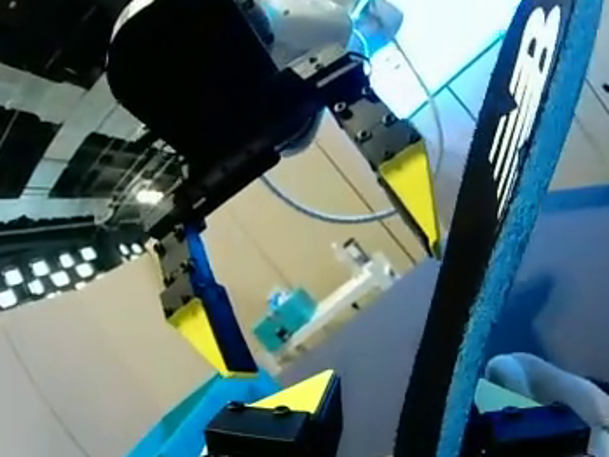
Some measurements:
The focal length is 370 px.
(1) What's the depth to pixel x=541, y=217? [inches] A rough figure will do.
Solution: That's 20 inches.
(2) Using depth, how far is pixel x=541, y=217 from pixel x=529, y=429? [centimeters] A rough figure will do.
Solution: About 57 centimeters, straight-line.
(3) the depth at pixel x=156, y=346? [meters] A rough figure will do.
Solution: It's about 2.39 meters away.
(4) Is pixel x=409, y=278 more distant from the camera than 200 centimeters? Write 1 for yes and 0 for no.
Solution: 0
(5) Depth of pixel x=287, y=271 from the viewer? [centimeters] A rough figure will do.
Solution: 241 centimeters or so.
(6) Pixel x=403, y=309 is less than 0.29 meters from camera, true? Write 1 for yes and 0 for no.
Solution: 0
